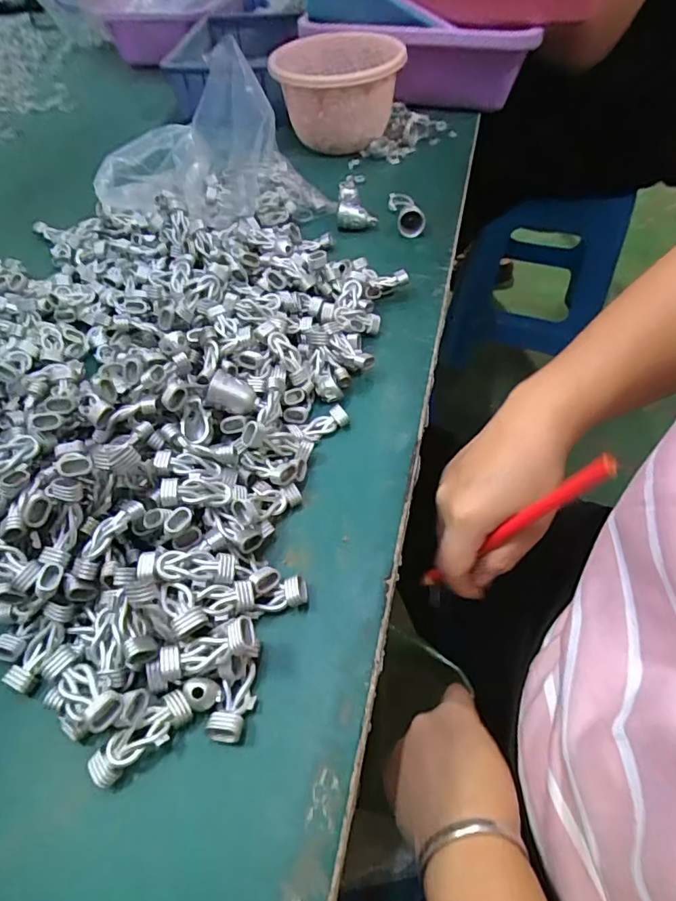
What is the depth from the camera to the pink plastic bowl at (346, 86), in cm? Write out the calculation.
Opposite edges: (267, 63), (406, 63)
Physical size across the line of sight ≈ 16.0 cm
Size in the image = 406 − 267 = 139 px
Focal length ≈ 520 px
Distance = focal length × physical size ÷ size in the image = 520 × 16.0 ÷ 139 = 59.9 cm
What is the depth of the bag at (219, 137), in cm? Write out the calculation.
Opposite edges: (225, 38), (331, 213)
Physical size across the line of sight ≈ 19.4 cm
Size in the image = √((331 − 225)² + (213 − 38)²) = 205 px
Distance = focal length × physical size ÷ size in the image = 520 × 19.4 ÷ 205 = 49.2 cm
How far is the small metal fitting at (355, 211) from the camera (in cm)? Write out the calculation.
Opposite edges: (352, 177), (352, 231)
Physical size across the line of sight ≈ 5.3 cm
Size in the image = 231 − 177 = 54 px
Distance = focal length × physical size ÷ size in the image = 520 × 5.3 ÷ 54 = 51.0 cm
